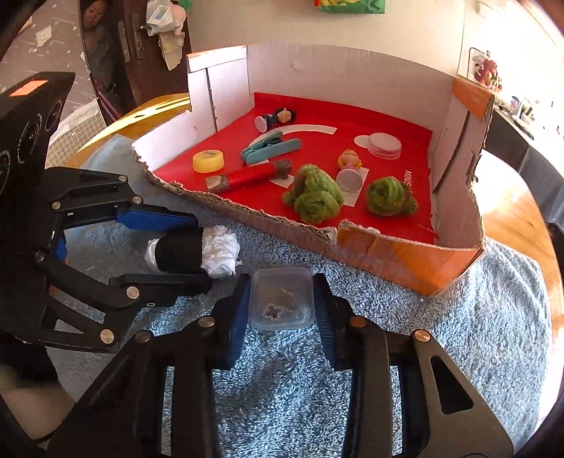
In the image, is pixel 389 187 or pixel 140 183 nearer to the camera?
pixel 389 187

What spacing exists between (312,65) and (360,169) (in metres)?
0.156

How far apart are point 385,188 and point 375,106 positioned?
6.25 inches

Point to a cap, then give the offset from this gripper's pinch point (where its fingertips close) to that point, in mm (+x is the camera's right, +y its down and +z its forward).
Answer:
(207, 161), offset (-65, -92, 49)

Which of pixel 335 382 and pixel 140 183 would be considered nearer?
pixel 335 382

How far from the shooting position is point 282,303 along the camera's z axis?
102 mm

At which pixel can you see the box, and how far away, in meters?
(388, 246), 0.080 meters

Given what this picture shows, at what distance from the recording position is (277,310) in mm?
102

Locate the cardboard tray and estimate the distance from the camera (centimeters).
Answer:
[405, 253], 8.1 centimeters

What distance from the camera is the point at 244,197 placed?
0.164 m

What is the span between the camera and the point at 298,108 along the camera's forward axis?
0.872 ft

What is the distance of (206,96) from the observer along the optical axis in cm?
22.0

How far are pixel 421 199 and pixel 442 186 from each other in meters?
0.029

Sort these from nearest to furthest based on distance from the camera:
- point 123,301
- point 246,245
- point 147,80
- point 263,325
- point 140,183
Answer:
point 123,301 < point 263,325 < point 246,245 < point 140,183 < point 147,80

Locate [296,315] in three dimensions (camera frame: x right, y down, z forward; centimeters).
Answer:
(0.8, 4.5, 10.1)

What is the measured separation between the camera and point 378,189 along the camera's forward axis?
0.132 metres

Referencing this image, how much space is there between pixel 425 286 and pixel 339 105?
23.2 centimetres

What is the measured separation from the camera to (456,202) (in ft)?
0.384

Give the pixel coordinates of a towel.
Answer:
(458,334)

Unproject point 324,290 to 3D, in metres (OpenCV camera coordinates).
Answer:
(0.021, 0.031, 0.098)

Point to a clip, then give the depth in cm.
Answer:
(271, 148), 19.7 cm

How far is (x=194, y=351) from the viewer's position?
6.1 cm
